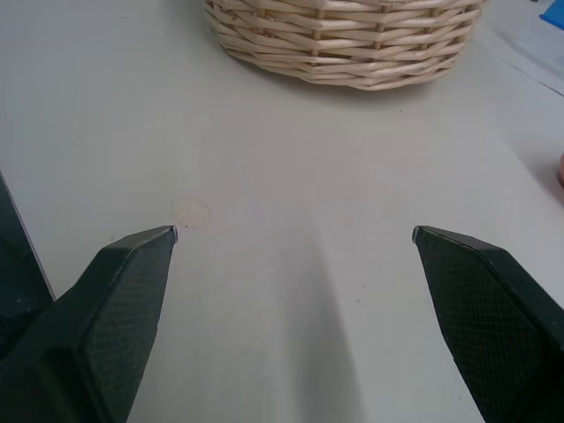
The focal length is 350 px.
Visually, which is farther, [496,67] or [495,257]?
[496,67]

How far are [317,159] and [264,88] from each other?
0.230ft

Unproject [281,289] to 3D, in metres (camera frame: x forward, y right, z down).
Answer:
(0.148, 0.000, 0.033)

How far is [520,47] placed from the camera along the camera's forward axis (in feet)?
1.074

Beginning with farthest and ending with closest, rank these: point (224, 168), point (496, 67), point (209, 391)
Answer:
point (496, 67)
point (224, 168)
point (209, 391)

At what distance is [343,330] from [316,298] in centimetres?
1.7

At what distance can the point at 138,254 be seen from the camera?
7.4 centimetres

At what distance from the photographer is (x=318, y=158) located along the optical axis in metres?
0.203

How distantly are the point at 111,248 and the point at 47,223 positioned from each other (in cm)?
9.8

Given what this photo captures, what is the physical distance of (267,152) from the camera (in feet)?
0.656

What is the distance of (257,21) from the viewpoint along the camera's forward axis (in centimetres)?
19.9

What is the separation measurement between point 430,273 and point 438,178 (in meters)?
0.130

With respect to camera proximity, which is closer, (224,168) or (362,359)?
(362,359)

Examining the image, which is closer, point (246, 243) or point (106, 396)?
point (106, 396)

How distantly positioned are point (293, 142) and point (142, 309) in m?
0.152

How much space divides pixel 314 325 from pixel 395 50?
6.23 inches

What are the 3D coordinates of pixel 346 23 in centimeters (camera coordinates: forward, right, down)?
(18.2, 3.4, -9.9)

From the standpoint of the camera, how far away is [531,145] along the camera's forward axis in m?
0.238

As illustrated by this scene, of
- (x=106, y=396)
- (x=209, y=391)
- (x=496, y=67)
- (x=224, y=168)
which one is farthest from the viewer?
(x=496, y=67)

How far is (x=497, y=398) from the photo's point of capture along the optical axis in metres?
0.066

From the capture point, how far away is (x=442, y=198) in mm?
197

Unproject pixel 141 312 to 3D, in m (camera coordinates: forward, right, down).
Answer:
(0.074, -0.030, 0.022)

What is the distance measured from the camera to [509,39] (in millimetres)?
334
